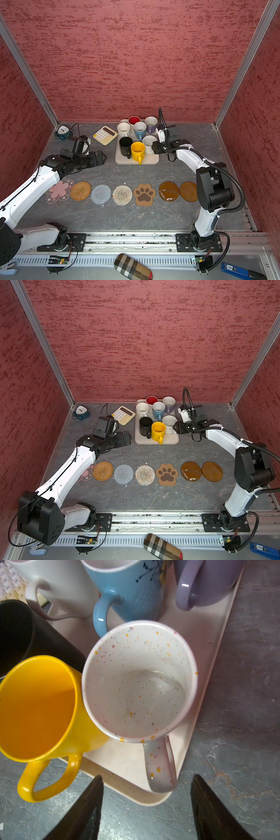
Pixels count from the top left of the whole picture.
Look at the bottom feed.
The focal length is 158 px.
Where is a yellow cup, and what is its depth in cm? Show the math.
Location: (32, 707)
Edge pixels: (17, 664), (72, 782)
Size in pixels = sqrt((72 - 17)^2 + (782 - 664)^2) = 130 px
Actual size ≈ 12.7 cm
Distance from the camera = focal length * actual size / size in pixels = 158 * 12.7 / 130 = 15.4 cm
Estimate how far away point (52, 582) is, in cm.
17.9
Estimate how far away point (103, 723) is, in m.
0.12
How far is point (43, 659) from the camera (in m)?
0.13
